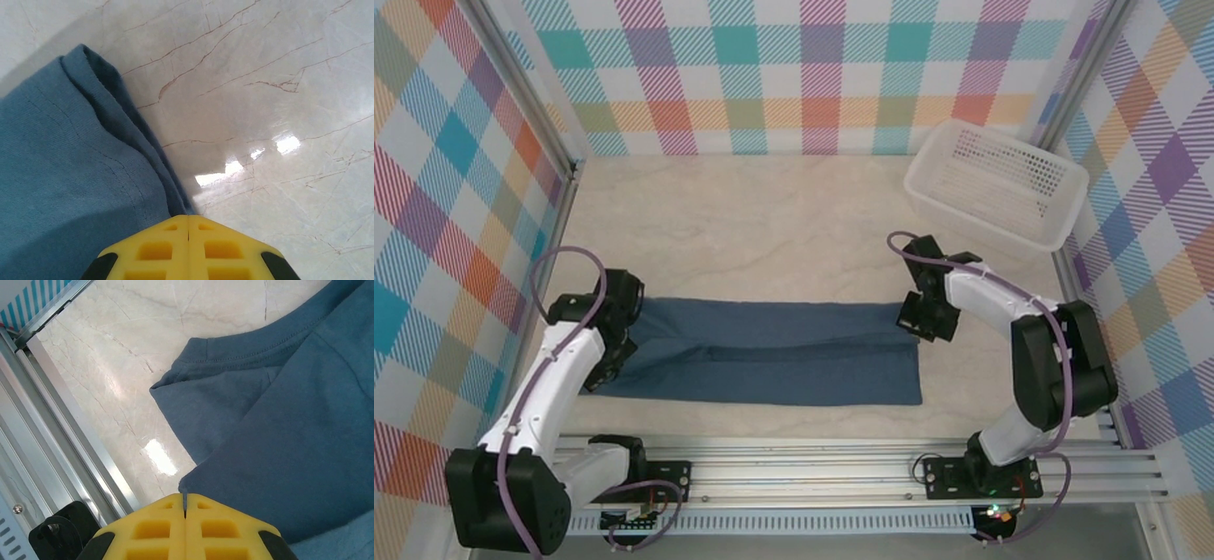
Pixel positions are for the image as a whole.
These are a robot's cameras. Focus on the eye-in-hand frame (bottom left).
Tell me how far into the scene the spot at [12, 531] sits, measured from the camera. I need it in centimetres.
24.0 centimetres
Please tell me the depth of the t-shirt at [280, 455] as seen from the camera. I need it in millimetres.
182 millimetres
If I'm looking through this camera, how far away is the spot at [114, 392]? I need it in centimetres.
21.3 centimetres
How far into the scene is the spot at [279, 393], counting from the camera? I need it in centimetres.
17.9 centimetres
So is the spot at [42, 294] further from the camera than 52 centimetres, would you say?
no
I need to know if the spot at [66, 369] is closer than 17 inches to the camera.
yes
